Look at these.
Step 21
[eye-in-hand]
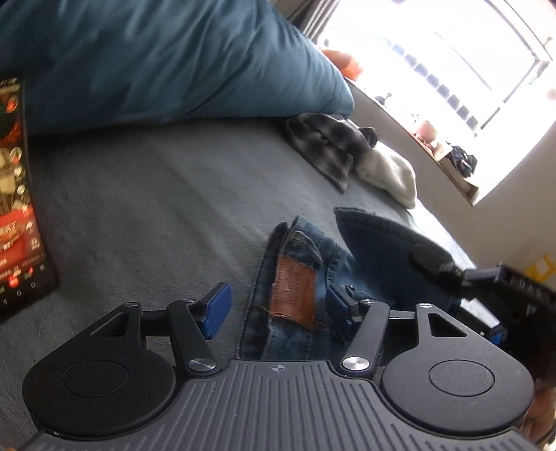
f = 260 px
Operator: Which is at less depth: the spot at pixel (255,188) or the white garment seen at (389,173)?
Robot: I'd say the spot at pixel (255,188).
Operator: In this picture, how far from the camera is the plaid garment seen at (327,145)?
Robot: The plaid garment seen at (327,145) sits about 51.7 cm away.
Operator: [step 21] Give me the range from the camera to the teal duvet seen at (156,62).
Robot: Roughly 18.7 cm from the viewpoint.
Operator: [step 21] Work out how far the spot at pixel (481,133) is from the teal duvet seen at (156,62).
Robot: 242.6 cm
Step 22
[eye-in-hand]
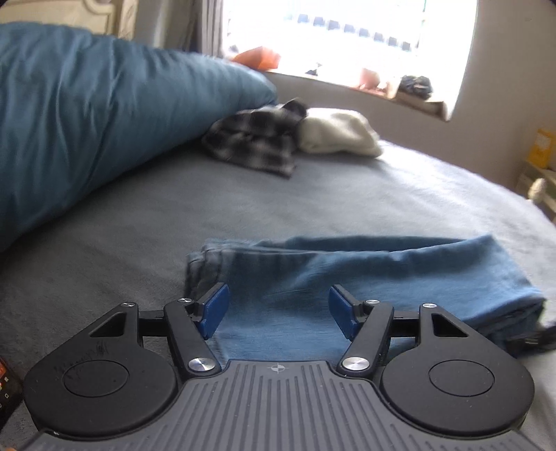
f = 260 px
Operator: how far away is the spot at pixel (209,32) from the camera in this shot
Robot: 102.2 cm or so.
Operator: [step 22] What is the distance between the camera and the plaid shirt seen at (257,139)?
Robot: I'd say 48.6 cm.
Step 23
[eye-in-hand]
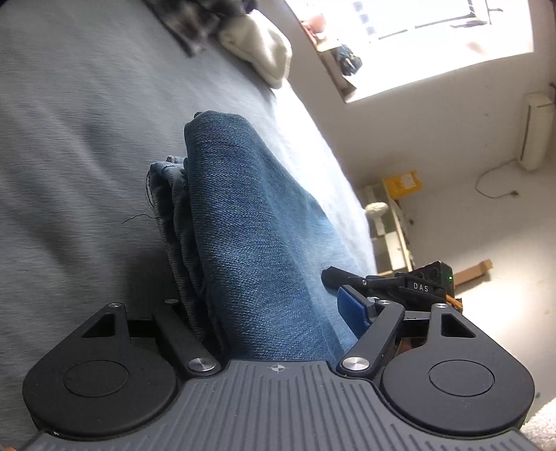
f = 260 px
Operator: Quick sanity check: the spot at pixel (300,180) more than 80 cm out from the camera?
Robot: no
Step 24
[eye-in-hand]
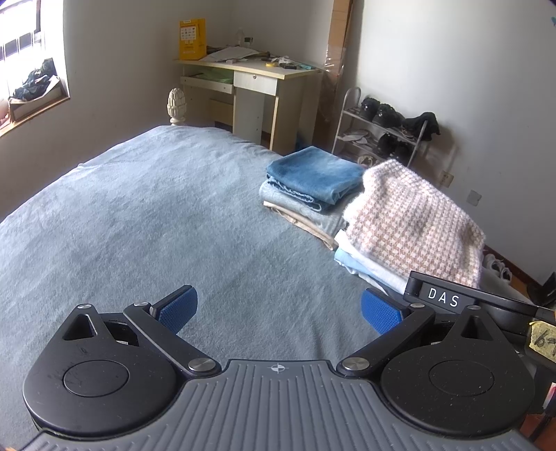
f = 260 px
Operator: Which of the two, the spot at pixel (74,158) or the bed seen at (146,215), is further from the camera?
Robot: That's the spot at pixel (74,158).
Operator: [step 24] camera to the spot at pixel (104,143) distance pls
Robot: Depth: 122.4 cm.
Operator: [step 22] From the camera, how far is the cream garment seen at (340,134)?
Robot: It's 56.8 cm away.
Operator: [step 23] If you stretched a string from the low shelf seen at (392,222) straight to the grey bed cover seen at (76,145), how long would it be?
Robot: Approximately 191.2 cm.
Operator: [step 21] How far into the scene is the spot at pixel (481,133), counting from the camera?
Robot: Roughly 161.5 cm.
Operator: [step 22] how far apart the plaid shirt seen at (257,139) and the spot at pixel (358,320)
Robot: 45.2 cm
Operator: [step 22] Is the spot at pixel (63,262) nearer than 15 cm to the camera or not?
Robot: no
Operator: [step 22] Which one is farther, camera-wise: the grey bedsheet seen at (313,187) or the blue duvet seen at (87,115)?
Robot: The grey bedsheet is further away.
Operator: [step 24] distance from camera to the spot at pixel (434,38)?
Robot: Close to 88.1 cm.
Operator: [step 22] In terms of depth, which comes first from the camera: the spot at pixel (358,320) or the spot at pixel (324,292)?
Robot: The spot at pixel (358,320) is closest.
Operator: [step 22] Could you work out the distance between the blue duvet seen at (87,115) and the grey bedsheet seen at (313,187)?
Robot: About 35.3 cm apart.
